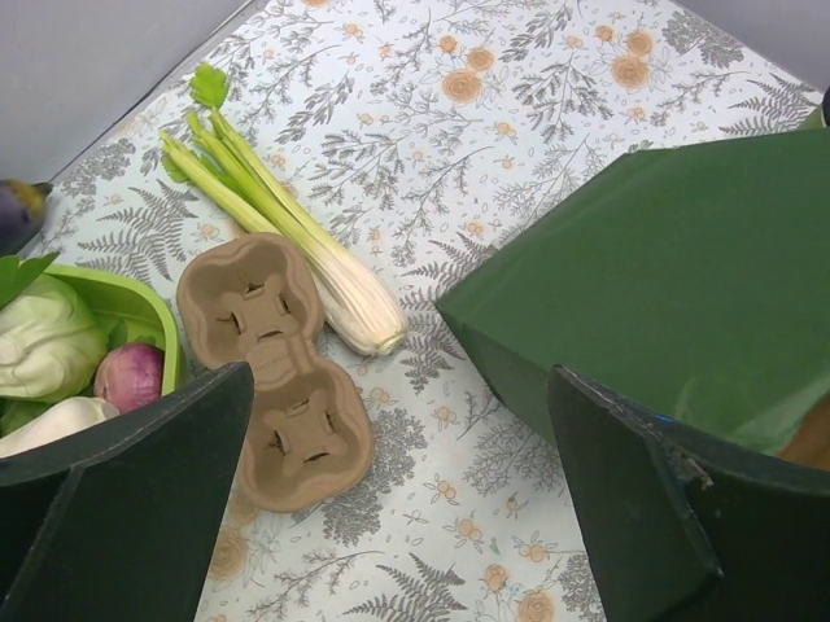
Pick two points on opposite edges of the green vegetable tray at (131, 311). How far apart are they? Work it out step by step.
True size: about 11.7 cm
Edges: (79, 267), (185, 372)
Size in pixels = sqrt((185 - 79)^2 + (372 - 267)^2) = 149 px
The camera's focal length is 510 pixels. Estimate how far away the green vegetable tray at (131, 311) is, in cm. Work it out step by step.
Depth = focal length * true size / size in pixels = 510 * 11.7 / 149 = 40.0 cm
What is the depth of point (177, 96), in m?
0.527
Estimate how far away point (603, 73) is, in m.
0.539
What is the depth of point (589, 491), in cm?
11.8
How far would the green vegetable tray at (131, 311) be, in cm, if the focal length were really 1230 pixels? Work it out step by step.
Depth = focal length * true size / size in pixels = 1230 * 11.7 / 149 = 96.6 cm
